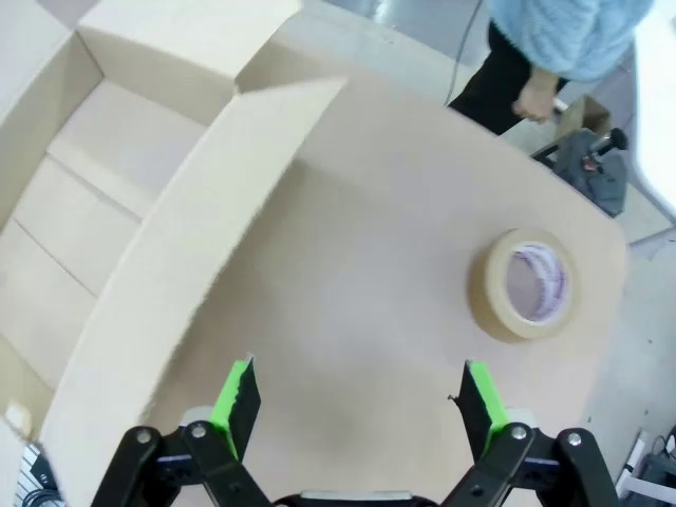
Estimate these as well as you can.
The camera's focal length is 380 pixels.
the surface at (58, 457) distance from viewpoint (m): 0.209
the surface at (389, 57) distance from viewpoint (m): 1.484
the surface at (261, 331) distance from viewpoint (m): 0.349
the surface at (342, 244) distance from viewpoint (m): 0.371
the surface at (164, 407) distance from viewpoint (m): 0.324
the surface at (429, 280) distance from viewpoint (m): 0.371
